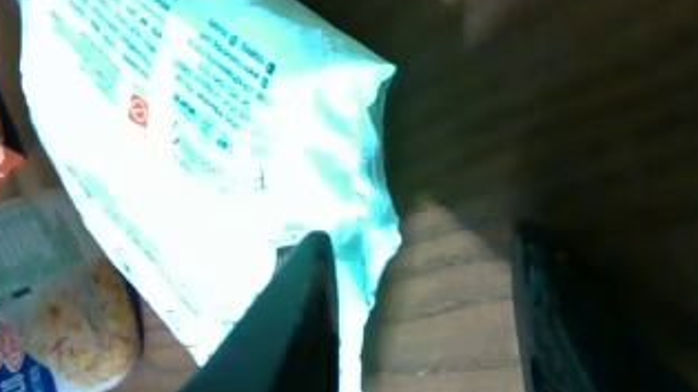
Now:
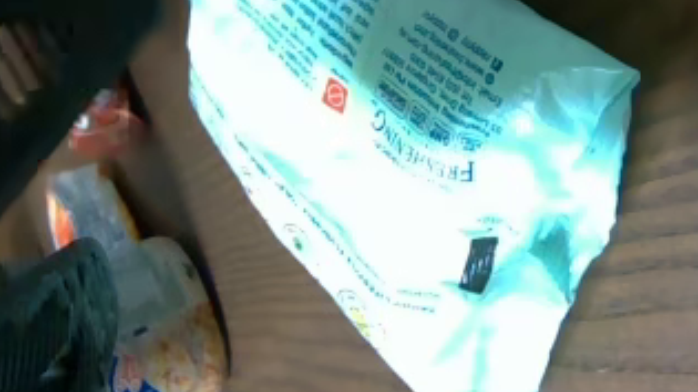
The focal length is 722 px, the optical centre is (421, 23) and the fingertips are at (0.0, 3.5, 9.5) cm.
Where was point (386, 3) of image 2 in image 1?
[176, 13]
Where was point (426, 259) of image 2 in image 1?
[232, 270]
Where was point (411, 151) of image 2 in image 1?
[203, 161]
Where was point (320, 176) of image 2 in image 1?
[132, 194]
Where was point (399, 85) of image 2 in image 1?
[189, 95]
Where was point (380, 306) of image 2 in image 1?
[195, 324]
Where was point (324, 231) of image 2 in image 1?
[145, 251]
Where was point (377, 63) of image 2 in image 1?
[170, 74]
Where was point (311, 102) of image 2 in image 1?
[119, 119]
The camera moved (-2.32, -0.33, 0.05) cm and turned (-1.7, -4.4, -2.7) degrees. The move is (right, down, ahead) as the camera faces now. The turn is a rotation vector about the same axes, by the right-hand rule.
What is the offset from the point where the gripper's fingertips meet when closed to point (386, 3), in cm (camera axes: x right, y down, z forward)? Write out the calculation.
Same point in image 1: (176, 13)
Lens distortion: small
Corrected for the turn = (176, 13) rotated by (1.7, 4.4, 2.7) degrees = (237, -18)
Parallax in x = 237 - 386 = -149 px
Pixels from centre = 237 - 421 = -184 px
Depth = (focal length * move right - pixels from centre * move ahead) / parallax = (722 * (-2.32) - (-184) * 0.05) / (-149) = (-1675.04 - (-9.2)) / (-149) = -1665.84 / (-149) = 11.2 cm
Right of the camera = (x - centre x) * depth / focal length = (386 - 421) * 11.2 / 722 = -0.5 cm
Down from the camera = (y - centre y) * depth / focal length = (3 - 23) * 11.2 / 722 = -0.3 cm
From the fingertips = (right, down, depth) - fingertips = (-0.5, -0.3, 11.2) - (0.0, 3.5, 9.5) = (-0.5, -3.8, 1.7) cm
Would the fingertips close on that exact spot? no
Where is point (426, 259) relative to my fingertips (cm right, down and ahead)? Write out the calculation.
Same point in image 1: (232, 270)
Lens distortion: small
Corrected for the turn = (232, 270) rotated by (1.7, 4.4, 2.7) degrees = (281, 235)
Parallax in x = 281 - 426 = -145 px
Pixels from centre = 281 - 421 = -140 px
Depth = (focal length * move right - pixels from centre * move ahead) / parallax = (722 * (-2.32) - (-140) * 0.05) / (-145) = (-1675.04 - (-7)) / (-145) = -1668.04 / (-145) = 11.5 cm
Right of the camera = (x - centre x) * depth / focal length = (426 - 421) * 11.5 / 722 = 0.1 cm
Down from the camera = (y - centre y) * depth / focal length = (259 - 23) * 11.5 / 722 = 3.8 cm
From the fingertips = (right, down, depth) - fingertips = (0.1, 3.8, 11.5) - (0.0, 3.5, 9.5) = (0.1, 0.3, 2.0) cm
Would the fingertips close on that exact spot? no
